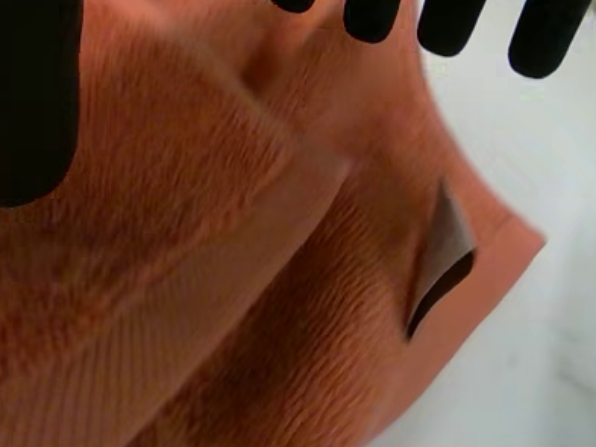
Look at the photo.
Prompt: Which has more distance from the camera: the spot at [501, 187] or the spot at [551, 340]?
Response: spot at [501, 187]

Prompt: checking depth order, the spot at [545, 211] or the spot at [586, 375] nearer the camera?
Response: spot at [586, 375]

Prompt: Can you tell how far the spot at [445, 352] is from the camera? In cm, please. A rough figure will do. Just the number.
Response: 18

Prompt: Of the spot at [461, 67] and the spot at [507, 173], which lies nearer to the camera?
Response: spot at [507, 173]

